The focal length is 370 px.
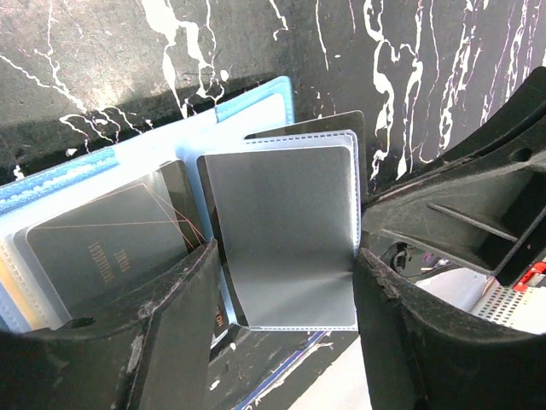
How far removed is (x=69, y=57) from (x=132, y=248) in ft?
0.23

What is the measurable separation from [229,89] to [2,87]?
86mm

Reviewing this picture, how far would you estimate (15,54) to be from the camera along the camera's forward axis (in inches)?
4.65

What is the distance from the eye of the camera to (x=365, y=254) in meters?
0.13

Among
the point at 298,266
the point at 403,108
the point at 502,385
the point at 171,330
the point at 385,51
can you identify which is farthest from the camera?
the point at 403,108

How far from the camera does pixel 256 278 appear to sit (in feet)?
0.50

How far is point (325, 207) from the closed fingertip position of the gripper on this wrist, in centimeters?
2.9

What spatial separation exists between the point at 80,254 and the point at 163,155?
46 mm

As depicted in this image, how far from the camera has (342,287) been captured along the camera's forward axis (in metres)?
0.15

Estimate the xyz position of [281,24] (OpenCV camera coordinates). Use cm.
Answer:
(0.4, -8.8, 18.0)

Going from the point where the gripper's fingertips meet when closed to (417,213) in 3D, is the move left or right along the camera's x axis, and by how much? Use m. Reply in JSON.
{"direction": "right", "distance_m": 0.068}

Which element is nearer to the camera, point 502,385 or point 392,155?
point 502,385

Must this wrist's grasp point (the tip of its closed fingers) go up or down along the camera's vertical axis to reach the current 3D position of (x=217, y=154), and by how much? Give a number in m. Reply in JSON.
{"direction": "up", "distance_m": 0.037}

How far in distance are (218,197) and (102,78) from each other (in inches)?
2.38

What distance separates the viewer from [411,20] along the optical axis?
251 millimetres

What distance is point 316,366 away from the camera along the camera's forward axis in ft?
1.07

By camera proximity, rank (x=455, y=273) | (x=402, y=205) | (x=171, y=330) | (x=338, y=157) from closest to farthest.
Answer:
(x=171, y=330) → (x=338, y=157) → (x=402, y=205) → (x=455, y=273)

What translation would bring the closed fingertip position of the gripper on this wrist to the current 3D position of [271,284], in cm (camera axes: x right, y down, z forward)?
(-0.5, 1.3, 0.3)

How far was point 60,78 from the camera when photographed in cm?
12.8

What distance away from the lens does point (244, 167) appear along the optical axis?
12.9 cm

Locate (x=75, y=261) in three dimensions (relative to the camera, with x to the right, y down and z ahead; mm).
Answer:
(-68, 20, 130)

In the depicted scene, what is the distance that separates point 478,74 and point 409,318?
1.192 ft

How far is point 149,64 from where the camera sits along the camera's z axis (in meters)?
0.15

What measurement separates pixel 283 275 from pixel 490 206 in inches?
4.50

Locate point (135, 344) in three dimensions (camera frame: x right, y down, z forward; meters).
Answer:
(-0.025, 0.025, 0.068)

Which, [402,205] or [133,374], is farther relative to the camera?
[402,205]
